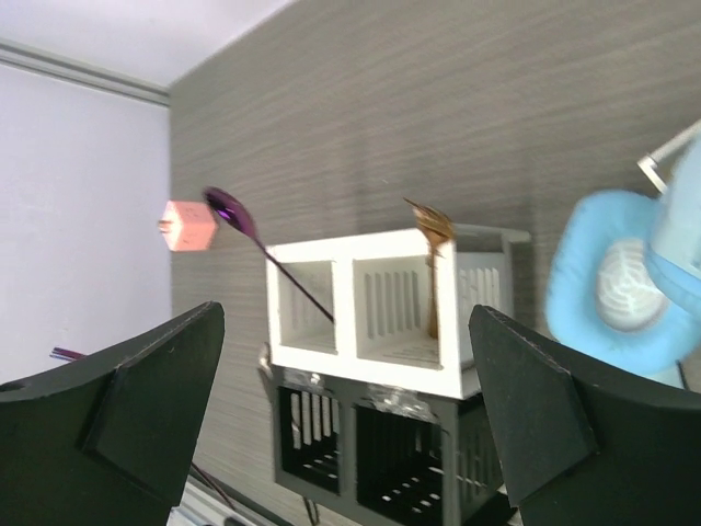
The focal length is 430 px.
In this image, the depth of the spot at pixel (x=213, y=196) is roughly 35 centimetres.
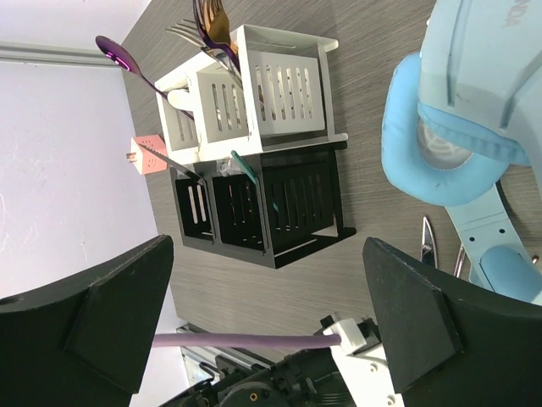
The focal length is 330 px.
In this image, the depth of the spot at pixel (x=516, y=151) is roughly 14 centimetres.
